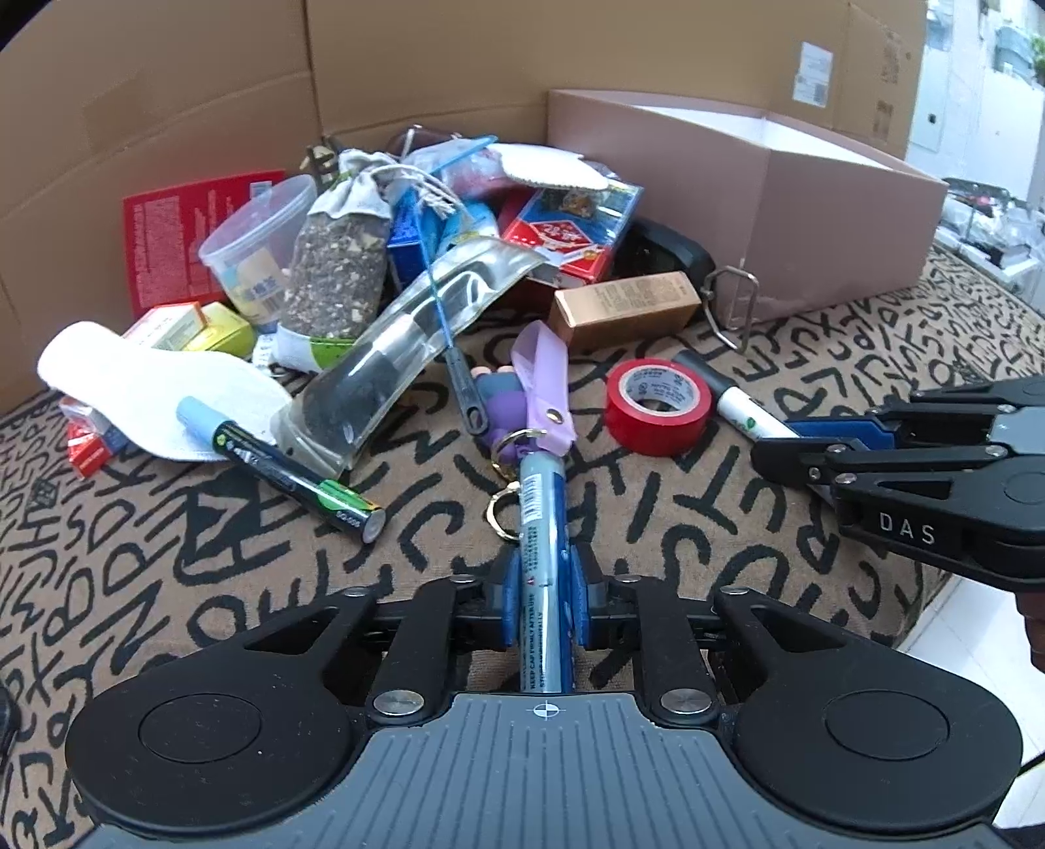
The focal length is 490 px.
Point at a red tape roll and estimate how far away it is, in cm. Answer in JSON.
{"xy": [640, 428], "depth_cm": 20.1}
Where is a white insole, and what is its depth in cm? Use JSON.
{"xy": [136, 387], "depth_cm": 21.3}
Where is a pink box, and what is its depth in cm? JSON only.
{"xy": [825, 216], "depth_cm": 24.8}
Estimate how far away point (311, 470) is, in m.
0.201
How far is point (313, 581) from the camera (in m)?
0.167
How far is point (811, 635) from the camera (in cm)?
7.4
